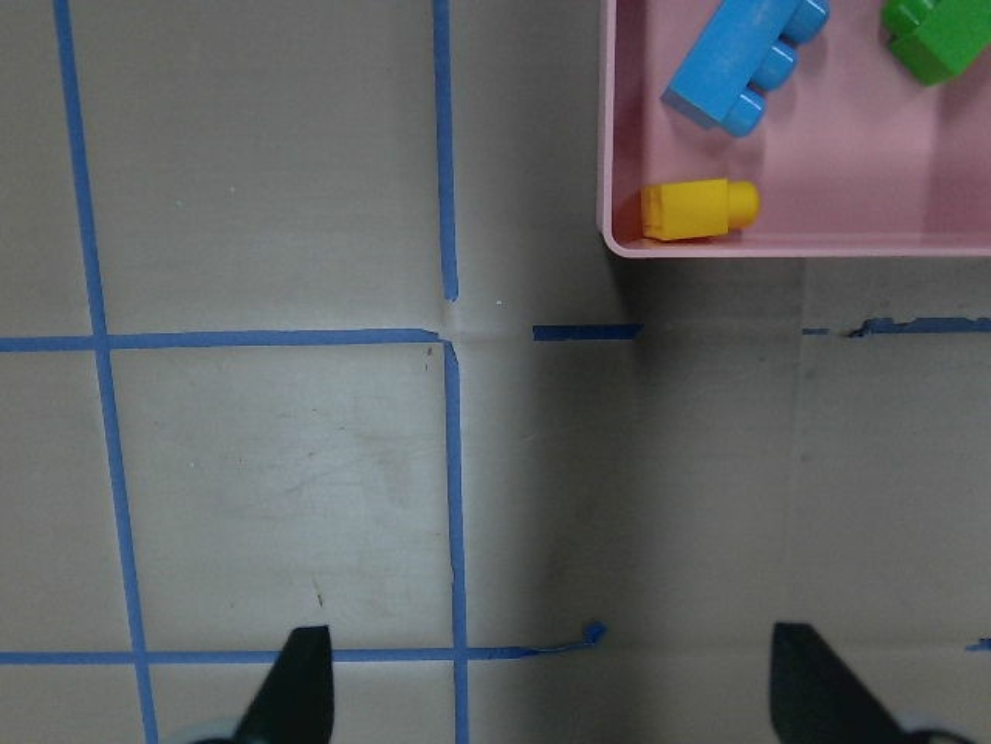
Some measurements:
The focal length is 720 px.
1. How far in front of the end effector tip, along its axis, is the green brick @ (940, 34)?
A: 27.9 cm
B: 45.9 cm
A
2. Give the lateral move that would center the gripper on the green brick @ (940, 34).
A: right: 24.5 cm
B: left: 24.5 cm
A
3. by how far is the green brick @ (940, 34) above or below the gripper axis in the wrist cam image
A: down: 22.8 cm
B: up: 22.8 cm
B
